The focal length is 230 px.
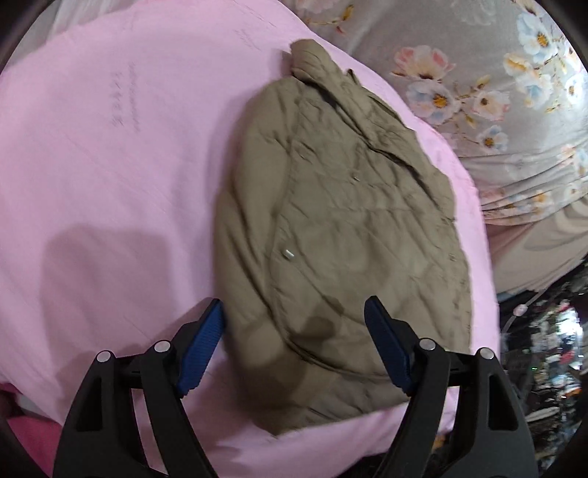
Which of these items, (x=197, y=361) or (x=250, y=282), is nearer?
(x=197, y=361)

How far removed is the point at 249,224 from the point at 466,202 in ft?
3.44

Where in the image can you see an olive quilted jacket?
(342,221)

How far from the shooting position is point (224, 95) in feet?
0.57

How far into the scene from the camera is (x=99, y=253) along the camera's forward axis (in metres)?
0.08

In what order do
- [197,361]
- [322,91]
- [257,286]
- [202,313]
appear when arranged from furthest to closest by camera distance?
[322,91] > [257,286] > [202,313] > [197,361]

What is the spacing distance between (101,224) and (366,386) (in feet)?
0.66

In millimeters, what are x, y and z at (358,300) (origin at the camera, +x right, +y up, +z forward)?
(48, -47, 161)

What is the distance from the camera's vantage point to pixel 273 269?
0.438ft

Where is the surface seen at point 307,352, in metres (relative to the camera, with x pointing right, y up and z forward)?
(0.008, -0.068, 0.123)

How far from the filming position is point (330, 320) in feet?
0.46

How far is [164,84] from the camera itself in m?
0.14

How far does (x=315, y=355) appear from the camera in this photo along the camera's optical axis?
0.13m

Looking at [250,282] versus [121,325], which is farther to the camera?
[250,282]

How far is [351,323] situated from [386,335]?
67mm

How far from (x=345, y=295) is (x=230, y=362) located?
91mm

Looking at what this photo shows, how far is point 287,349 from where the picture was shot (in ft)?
0.38

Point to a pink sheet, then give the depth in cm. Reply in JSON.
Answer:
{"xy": [110, 166], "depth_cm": 9.8}

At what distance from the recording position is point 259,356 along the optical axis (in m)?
0.11
